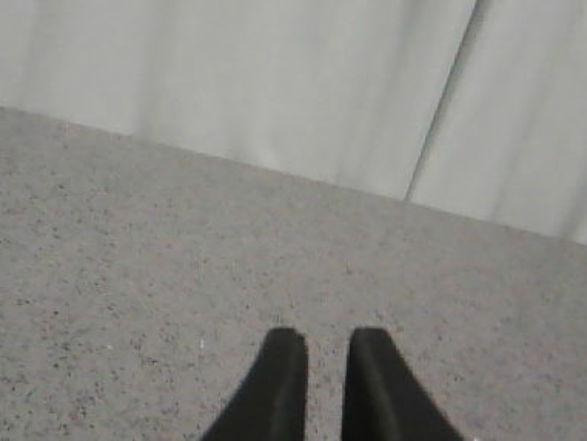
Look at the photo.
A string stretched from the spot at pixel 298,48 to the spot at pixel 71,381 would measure 37 centimeters.
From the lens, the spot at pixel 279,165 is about 70 centimeters away.
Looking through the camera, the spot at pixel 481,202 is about 74 centimeters away.
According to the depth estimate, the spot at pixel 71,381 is 38 centimeters from the camera.
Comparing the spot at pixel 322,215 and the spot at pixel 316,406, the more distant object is the spot at pixel 322,215.
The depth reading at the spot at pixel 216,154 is 69 centimeters.
